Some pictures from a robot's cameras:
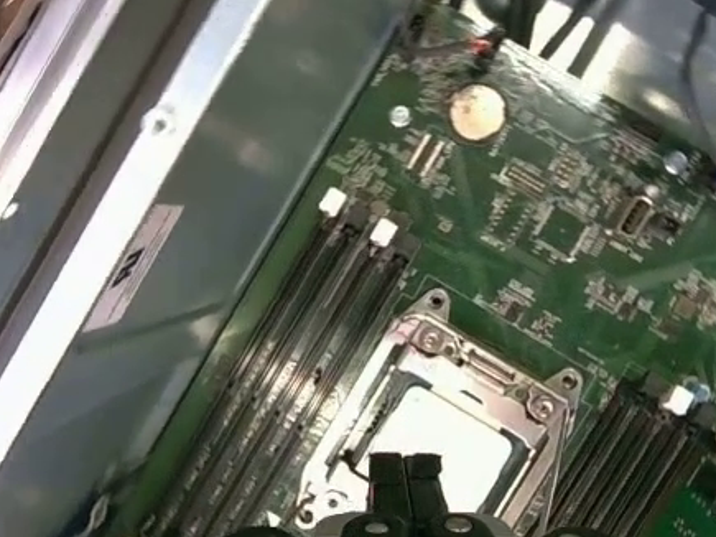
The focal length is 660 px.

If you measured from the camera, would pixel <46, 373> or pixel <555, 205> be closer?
pixel <46, 373>
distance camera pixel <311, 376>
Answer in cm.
24.5 centimetres
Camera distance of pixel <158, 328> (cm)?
17.9 centimetres
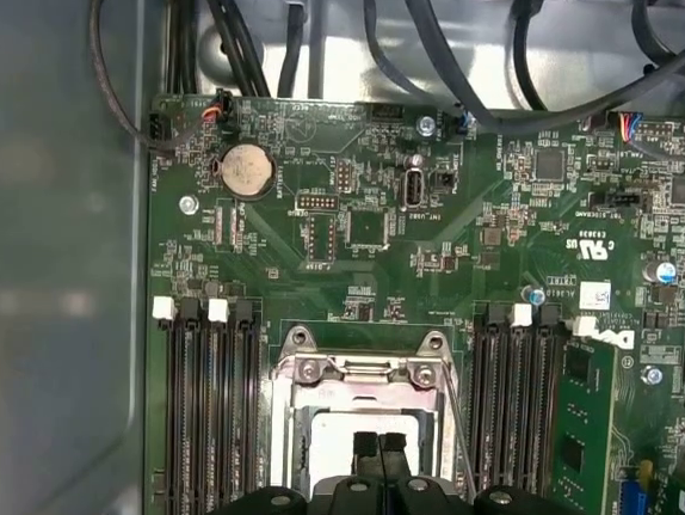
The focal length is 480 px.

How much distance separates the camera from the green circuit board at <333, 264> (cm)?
19.3 centimetres
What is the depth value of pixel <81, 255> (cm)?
15.0 centimetres
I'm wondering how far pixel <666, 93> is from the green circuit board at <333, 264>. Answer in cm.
16.4 centimetres
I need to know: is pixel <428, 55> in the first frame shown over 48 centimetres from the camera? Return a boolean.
false
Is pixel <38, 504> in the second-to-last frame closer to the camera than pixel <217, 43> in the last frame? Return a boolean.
true
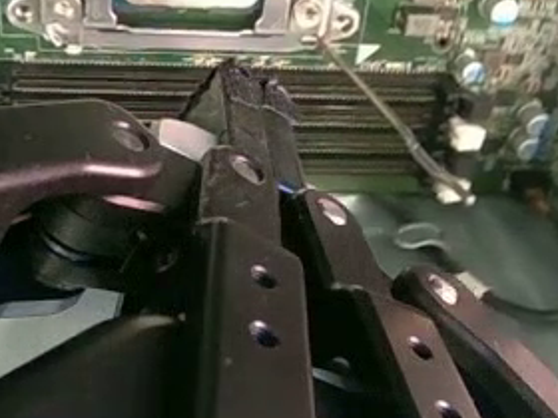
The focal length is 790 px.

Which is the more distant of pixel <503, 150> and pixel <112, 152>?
pixel <503, 150>
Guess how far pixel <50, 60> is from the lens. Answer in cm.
22.8 centimetres
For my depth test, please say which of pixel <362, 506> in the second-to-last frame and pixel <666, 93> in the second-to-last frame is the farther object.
pixel <666, 93> in the second-to-last frame
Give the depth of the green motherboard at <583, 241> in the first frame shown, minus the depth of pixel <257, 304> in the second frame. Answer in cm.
4.3 centimetres
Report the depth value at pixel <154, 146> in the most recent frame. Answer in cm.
11.2 centimetres
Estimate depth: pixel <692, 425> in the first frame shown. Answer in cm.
22.2 centimetres
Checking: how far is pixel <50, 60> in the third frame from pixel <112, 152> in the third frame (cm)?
13.7 centimetres
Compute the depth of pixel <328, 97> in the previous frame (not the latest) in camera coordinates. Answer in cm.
20.6 centimetres
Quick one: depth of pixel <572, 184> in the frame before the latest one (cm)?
19.3 centimetres
